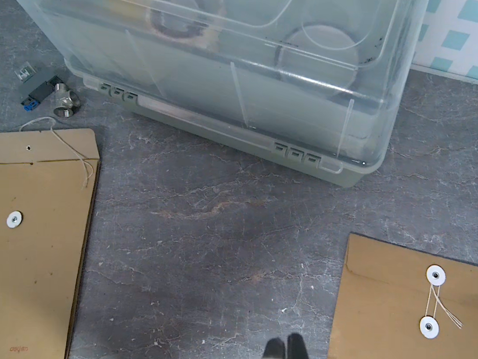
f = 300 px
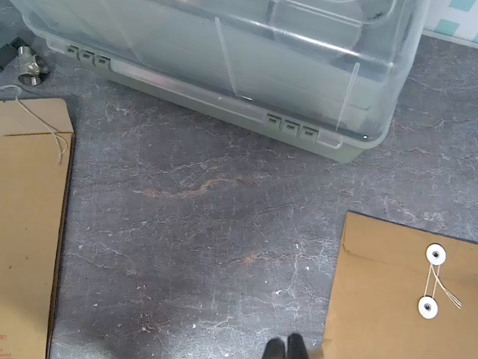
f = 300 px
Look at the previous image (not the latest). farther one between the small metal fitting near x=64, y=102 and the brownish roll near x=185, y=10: The small metal fitting
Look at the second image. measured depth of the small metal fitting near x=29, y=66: 19.6 inches
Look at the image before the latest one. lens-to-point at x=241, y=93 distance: 12.3 inches
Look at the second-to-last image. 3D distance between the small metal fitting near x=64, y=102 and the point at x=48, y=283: 10.7 inches
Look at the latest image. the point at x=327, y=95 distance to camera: 10.2 inches
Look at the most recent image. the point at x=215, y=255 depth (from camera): 15.7 inches
